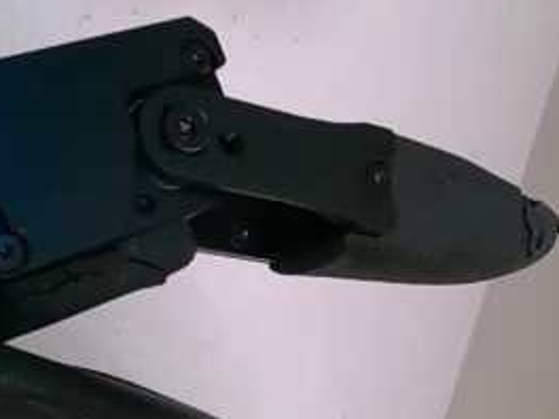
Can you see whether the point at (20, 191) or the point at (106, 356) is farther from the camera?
the point at (106, 356)
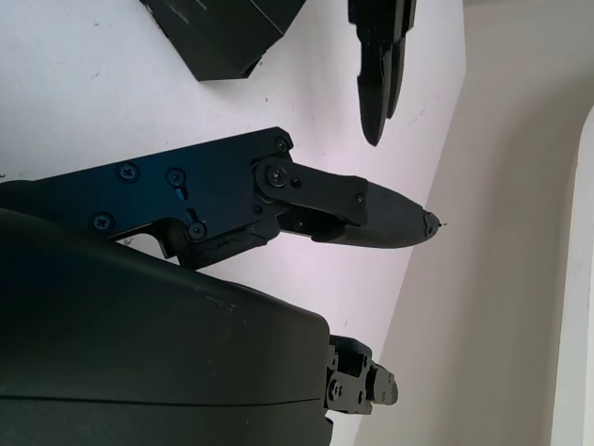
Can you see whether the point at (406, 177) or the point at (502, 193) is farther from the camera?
the point at (502, 193)
